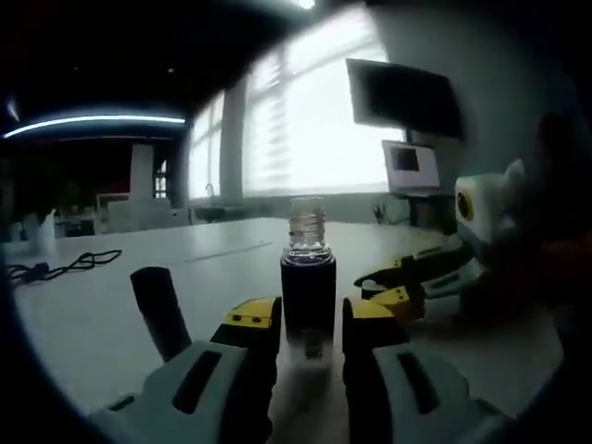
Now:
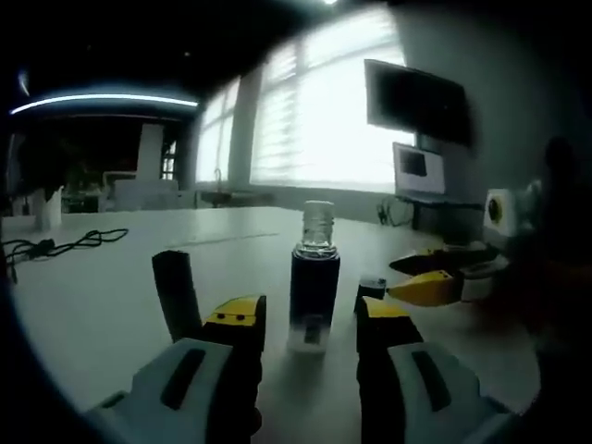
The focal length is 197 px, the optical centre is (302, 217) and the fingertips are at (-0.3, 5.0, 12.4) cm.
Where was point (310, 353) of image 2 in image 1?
[313, 372]
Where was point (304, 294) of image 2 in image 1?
[298, 305]
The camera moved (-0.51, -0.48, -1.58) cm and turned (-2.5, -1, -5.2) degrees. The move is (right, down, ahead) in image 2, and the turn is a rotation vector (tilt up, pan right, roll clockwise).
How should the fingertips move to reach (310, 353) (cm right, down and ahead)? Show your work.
Same point in image 1: (313, 372)
Lens distortion: too large to triangulate
Estimated depth ≈ 13.5 cm
Right of the camera ≈ 0.7 cm
Down from the camera ≈ 11.3 cm
Offset = (right, down, depth) - fingertips = (0.7, 11.3, 13.5) - (-0.3, 5.0, 12.4) = (1.0, 6.3, 1.1) cm
Is that point where the fingertips would close? no
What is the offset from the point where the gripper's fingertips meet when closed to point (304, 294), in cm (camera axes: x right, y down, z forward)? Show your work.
Same point in image 1: (298, 305)
Lens distortion: small
Corrected for the turn = (298, 305) rotated by (2.5, 1, 5.2) degrees = (294, 294)
Parallax in x = 294 - 304 = -10 px
Pixels from centre = 294 - 302 = -8 px
Depth = (focal length · move right - pixels from centre · move ahead) / parallax = (197 · (-0.51) - (-8) · (-1.58)) / (-10) = (-100.47 - 12.64) / (-10) = -113.11 / (-10) = 11.3 cm
Right of the camera ≈ 0.1 cm
Down from the camera ≈ 4.7 cm
Offset = (right, down, depth) - fingertips = (0.1, 4.7, 11.3) - (-0.3, 5.0, 12.4) = (0.4, -0.3, -1.1) cm
Is that point where the fingertips would close? yes
